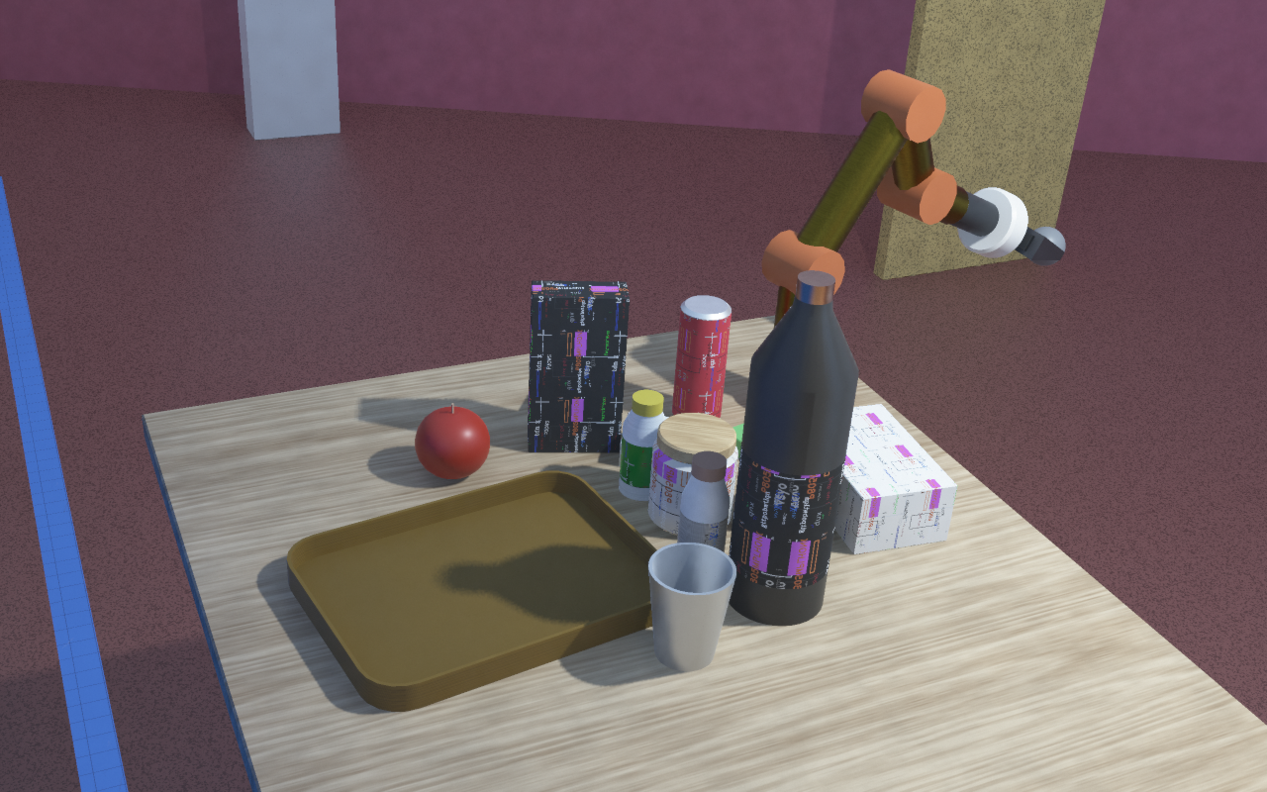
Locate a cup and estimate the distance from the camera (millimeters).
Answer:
(687, 613), 1139 millimeters

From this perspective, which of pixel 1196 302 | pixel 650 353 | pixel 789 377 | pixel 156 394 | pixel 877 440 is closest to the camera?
pixel 789 377

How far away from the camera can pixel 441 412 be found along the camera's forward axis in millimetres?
1389

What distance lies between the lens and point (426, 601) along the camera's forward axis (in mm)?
1234

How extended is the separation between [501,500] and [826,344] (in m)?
0.40

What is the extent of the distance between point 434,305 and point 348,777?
2483mm

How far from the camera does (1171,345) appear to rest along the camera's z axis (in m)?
3.52

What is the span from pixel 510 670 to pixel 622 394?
1.206ft

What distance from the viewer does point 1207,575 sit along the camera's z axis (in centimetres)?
267.4

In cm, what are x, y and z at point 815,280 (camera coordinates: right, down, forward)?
(14.2, -9.0, 112.0)

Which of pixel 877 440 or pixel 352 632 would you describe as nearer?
pixel 352 632

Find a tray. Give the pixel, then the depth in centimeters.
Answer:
[472, 587], 125.4 centimeters

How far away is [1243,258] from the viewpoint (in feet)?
13.23

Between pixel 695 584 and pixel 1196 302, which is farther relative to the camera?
pixel 1196 302

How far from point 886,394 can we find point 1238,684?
1048mm

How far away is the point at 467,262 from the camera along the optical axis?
3.70 m

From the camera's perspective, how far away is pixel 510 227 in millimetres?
3916

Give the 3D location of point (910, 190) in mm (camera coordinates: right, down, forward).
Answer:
(300, -223, 1551)

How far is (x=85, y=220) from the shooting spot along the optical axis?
3786 millimetres
